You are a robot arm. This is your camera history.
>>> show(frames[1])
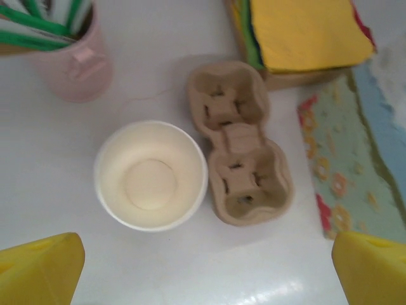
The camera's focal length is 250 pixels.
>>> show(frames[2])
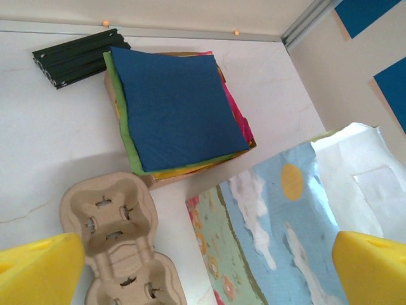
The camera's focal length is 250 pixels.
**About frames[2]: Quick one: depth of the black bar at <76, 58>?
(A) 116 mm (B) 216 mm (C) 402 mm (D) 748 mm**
C

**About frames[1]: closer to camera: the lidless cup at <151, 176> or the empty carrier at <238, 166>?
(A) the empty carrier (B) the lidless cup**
B

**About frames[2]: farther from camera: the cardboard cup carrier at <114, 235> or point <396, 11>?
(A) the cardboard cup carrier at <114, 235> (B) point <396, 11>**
B

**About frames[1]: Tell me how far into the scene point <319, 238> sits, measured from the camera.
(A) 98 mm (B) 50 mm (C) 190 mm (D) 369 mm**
D

